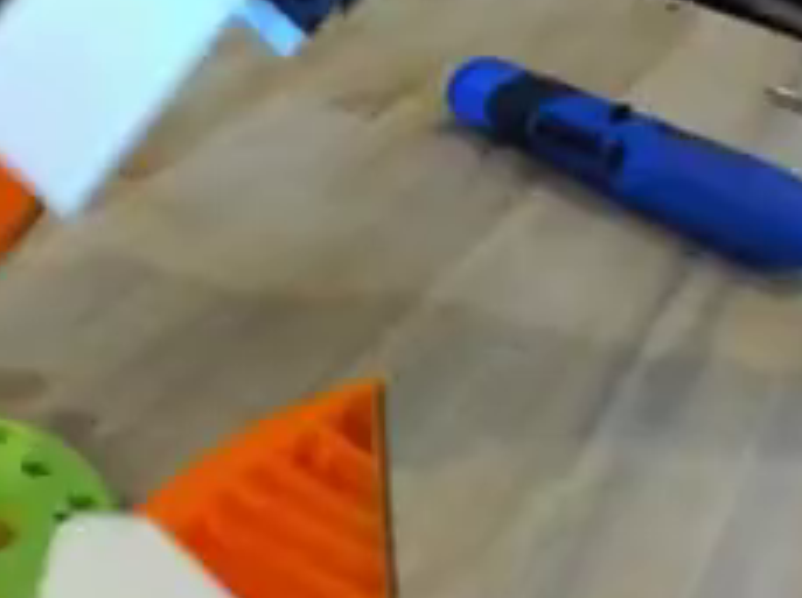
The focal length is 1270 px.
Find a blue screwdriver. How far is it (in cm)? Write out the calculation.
Pixel: (646, 166)
Edges: (627, 209), (662, 121)
Size in pixels = sqrt((662 - 627)**2 + (209 - 121)**2) = 95 px
Physical size ~ 4.5 cm
Distance from the camera = focal length * physical size / size in pixels = 1270 * 4.5 / 95 = 60.2 cm
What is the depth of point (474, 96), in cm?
65.5
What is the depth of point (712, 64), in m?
0.828
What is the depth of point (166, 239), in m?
0.531
